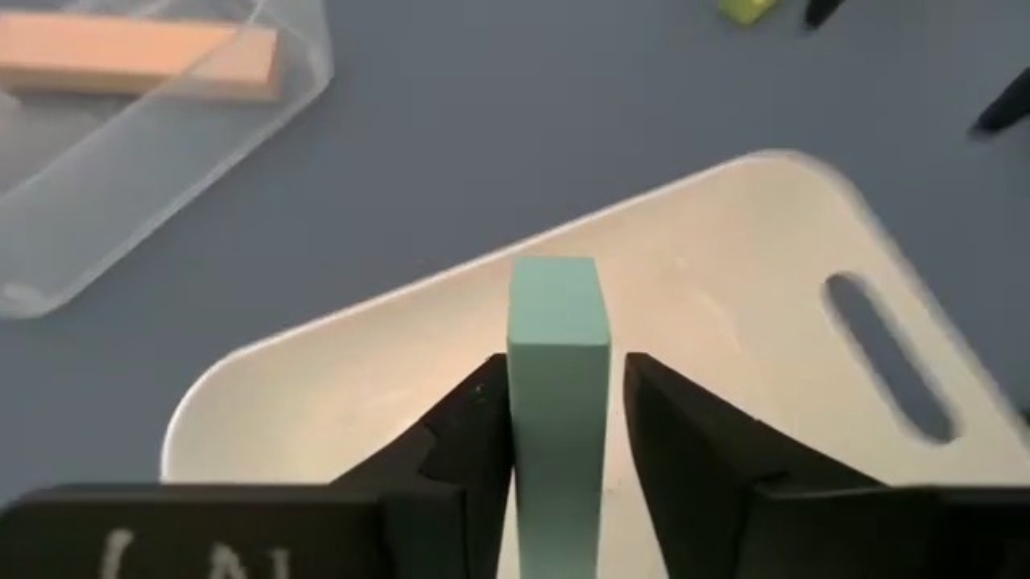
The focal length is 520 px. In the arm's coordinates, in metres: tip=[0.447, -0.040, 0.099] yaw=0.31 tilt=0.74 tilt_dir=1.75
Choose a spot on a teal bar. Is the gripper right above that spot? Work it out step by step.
Teal bar: pixel (554, 386)
Spot straight below the gripper: (567, 385)
Gap right in the picture: about -0.008 m
Gap up in the picture: about -0.007 m
Picture right, in the arm's axes = (cos(yaw), sin(yaw)) = (cos(0.31), sin(0.31)) = (0.952, 0.305)
Picture up, in the arm's axes = (-sin(yaw), cos(yaw)) = (-0.305, 0.952)
Move = gap right * picture right + gap up * picture up = -0.008 * (0.952, 0.305) + (-0.007) * (-0.305, 0.952) = (-0.005, -0.009) m
Goal = tip + move = (0.447, -0.040) + (-0.005, -0.009) = (0.442, -0.049) m
Length of the move = sqrt((-0.005)^2 + (-0.009)^2) = 0.010 m
Lined up (within 0.02 m)? 0.010 < 0.02, so yes
